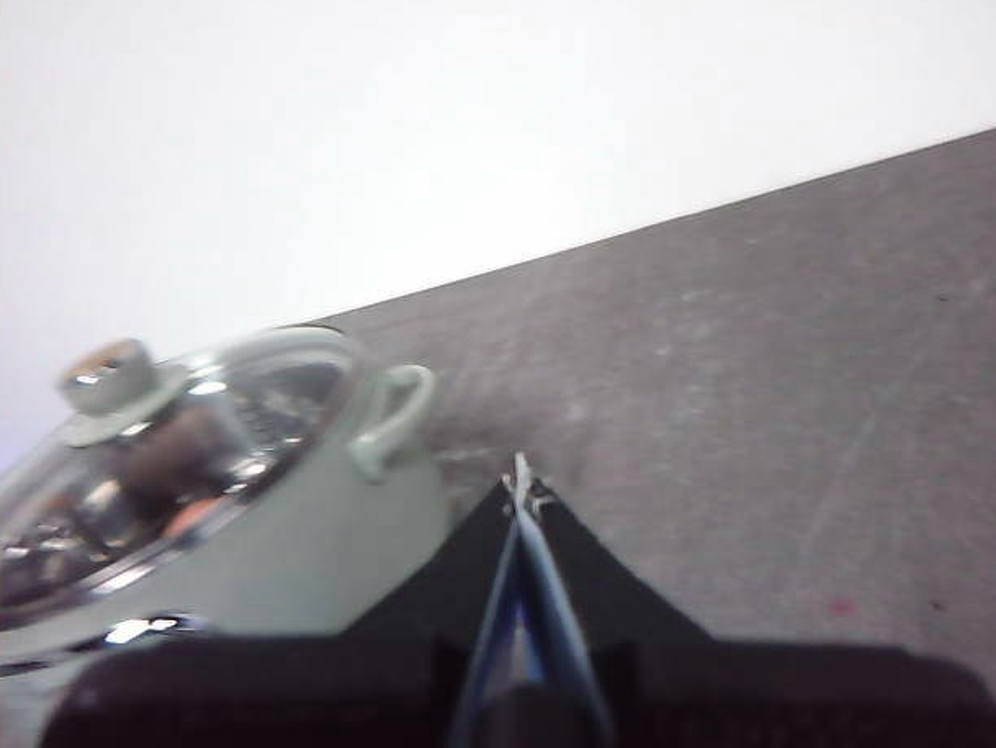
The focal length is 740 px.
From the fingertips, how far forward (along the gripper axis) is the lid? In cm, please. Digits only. 26.9
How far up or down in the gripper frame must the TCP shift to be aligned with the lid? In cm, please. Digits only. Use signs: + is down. +17.9
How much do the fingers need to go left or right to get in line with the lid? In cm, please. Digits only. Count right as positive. -25.2
